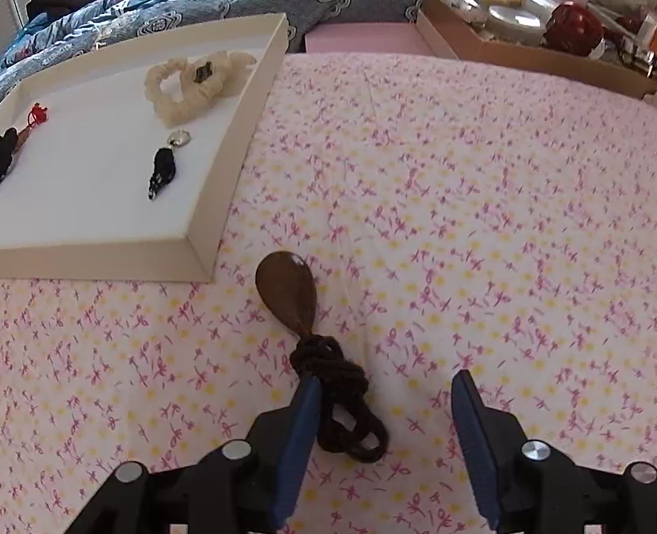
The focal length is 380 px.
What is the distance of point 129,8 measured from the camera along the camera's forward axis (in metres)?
0.92

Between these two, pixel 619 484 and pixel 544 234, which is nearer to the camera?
pixel 619 484

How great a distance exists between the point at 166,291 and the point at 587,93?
356 mm

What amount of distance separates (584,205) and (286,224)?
0.17 meters

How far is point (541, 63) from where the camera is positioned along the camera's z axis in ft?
1.07

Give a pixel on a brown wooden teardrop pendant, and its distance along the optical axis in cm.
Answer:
(288, 292), 15.4 cm

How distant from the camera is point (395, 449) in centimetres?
12.4

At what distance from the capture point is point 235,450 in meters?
0.08

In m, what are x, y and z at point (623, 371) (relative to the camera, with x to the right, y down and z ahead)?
(0.133, 0.048, 0.128)

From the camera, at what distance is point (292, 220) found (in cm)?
18.2

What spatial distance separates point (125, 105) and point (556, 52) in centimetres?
43.8

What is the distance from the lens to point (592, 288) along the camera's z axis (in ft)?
0.50

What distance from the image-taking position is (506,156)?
0.666 ft

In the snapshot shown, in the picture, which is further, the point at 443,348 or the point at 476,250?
the point at 476,250

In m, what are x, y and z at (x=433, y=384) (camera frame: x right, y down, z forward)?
(0.040, 0.046, 0.136)

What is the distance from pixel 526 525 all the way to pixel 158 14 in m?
0.74

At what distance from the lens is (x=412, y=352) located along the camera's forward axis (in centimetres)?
14.3

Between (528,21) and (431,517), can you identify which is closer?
(431,517)
